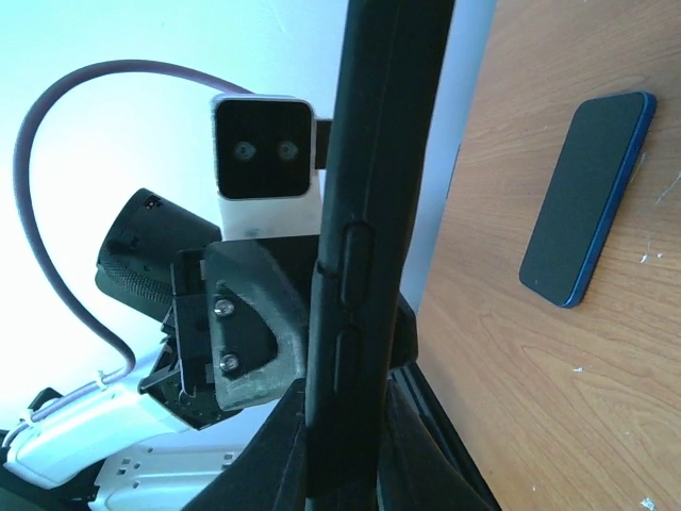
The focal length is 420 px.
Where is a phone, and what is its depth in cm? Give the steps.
Pixel: (609, 128)
Opposite edges: (546, 298), (620, 95)
Apparent span = √((620 - 546)² + (298 - 95)²) = 216 px
Real span ≈ 14.4 cm
Distance from the camera = focal length × real span / apparent span = 420 × 14.4 / 216 = 28.0 cm
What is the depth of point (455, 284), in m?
0.499
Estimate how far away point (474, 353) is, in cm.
41.9
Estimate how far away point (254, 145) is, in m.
0.174
